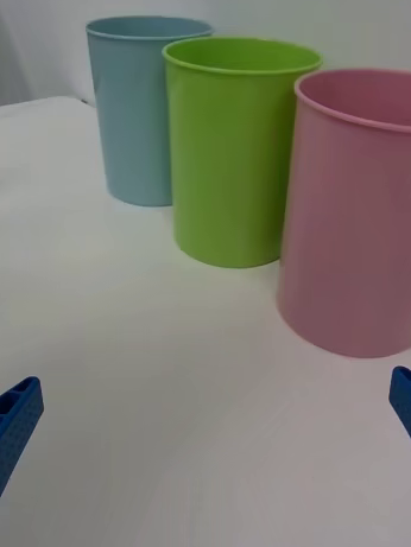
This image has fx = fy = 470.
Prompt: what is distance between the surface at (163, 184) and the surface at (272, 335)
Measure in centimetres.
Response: They're about 27.5 centimetres apart.

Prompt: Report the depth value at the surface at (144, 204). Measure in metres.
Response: Around 0.639 metres.

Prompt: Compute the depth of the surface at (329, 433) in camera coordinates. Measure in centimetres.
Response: The depth is 36.2 centimetres.

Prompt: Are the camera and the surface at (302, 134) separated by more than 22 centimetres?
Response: yep

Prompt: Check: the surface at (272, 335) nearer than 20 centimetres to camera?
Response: nope

